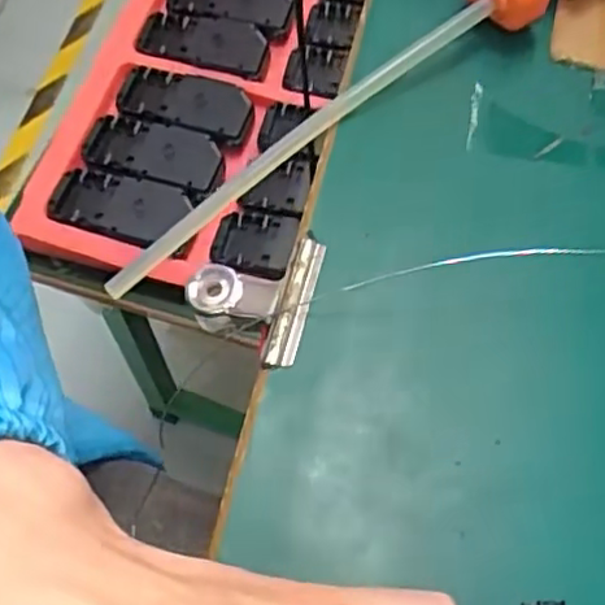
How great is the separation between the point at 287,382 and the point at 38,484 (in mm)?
91

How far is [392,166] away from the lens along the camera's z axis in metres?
0.30

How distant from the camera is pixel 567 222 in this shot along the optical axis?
0.947 ft

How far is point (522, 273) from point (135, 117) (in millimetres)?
497

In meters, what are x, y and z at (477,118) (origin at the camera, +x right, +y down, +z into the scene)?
(0.071, -0.074, 0.316)

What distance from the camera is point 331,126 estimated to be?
0.31 meters

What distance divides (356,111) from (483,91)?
5.5 cm

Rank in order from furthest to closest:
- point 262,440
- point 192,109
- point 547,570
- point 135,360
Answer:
point 135,360, point 192,109, point 262,440, point 547,570

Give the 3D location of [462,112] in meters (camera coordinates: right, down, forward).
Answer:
(0.066, -0.077, 0.318)

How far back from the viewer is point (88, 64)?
1.40 meters

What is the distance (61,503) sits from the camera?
0.20 meters

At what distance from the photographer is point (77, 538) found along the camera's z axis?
0.19 m

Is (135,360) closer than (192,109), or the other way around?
(192,109)

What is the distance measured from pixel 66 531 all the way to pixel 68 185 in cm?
51.3

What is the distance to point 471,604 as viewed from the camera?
0.737 ft

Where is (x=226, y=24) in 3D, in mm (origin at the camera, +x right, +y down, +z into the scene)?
(-67, -251, 733)

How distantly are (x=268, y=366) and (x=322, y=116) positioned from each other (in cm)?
10.7

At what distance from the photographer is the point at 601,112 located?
31.6 centimetres

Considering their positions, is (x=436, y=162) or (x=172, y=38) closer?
(x=436, y=162)

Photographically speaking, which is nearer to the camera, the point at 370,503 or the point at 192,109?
the point at 370,503

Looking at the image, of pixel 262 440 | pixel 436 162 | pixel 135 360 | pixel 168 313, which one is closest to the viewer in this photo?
pixel 262 440

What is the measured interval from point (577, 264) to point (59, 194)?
0.50 meters

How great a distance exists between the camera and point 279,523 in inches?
9.35
